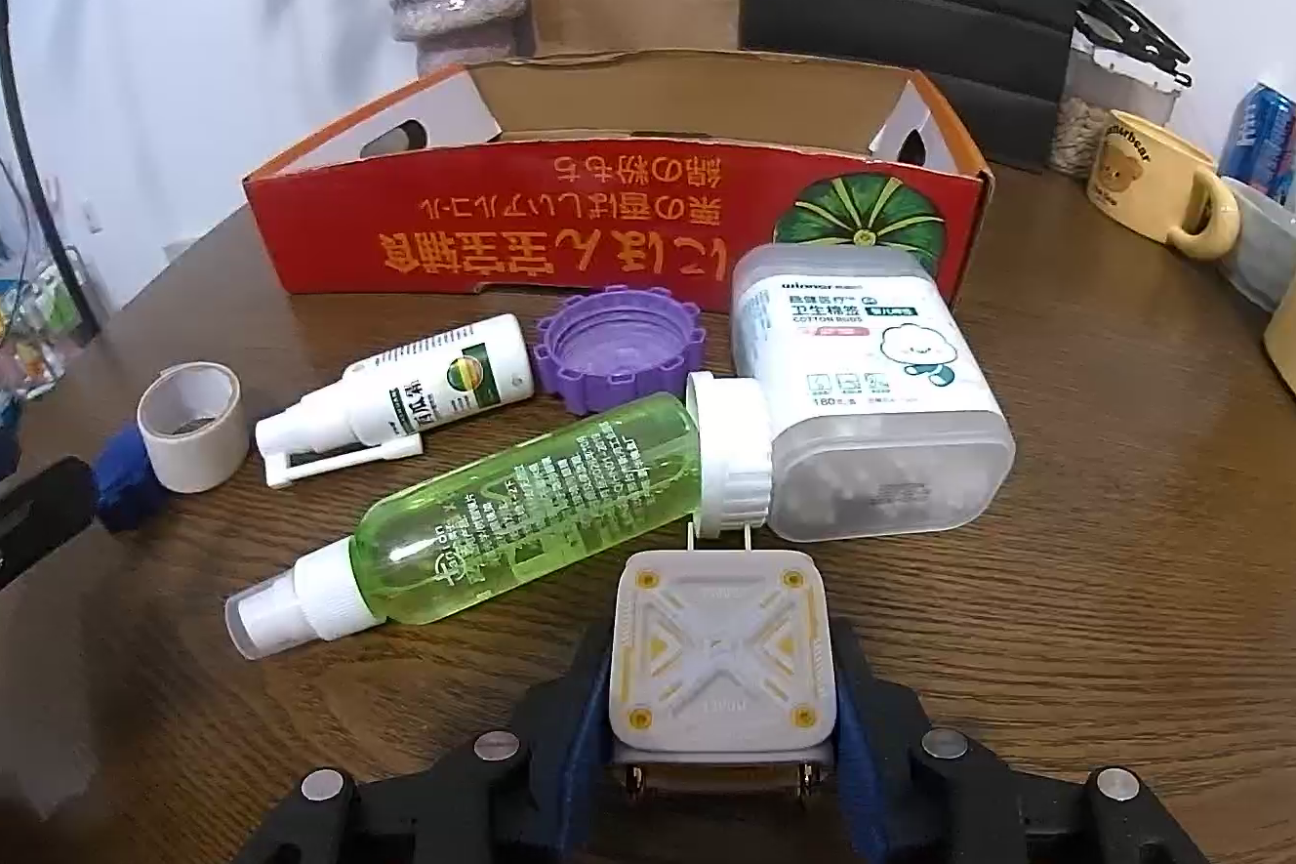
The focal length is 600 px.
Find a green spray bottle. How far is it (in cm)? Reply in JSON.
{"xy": [455, 541], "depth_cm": 12.1}
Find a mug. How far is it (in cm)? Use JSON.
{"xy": [1154, 179], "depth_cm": 29.9}
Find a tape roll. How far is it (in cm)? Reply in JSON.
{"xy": [211, 431], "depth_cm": 14.8}
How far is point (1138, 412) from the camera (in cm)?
19.8
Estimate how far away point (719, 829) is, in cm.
10.8
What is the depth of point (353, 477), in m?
0.17
